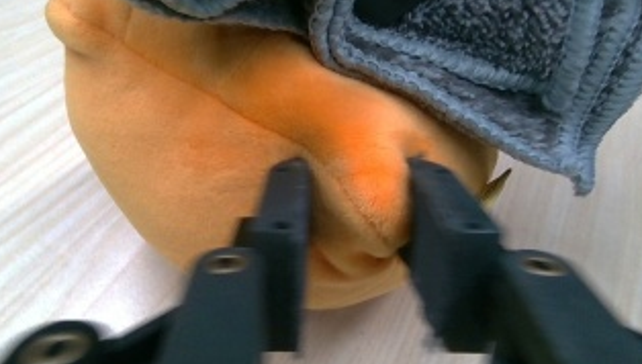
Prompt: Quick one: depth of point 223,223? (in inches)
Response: About 4.0in.

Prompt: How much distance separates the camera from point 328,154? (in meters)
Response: About 0.092m.

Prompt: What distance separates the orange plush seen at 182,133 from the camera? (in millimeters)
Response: About 103mm.

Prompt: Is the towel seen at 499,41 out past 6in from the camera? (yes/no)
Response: No.

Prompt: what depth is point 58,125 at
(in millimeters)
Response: About 218mm.

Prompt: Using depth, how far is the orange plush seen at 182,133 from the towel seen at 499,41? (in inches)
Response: About 3.0in.

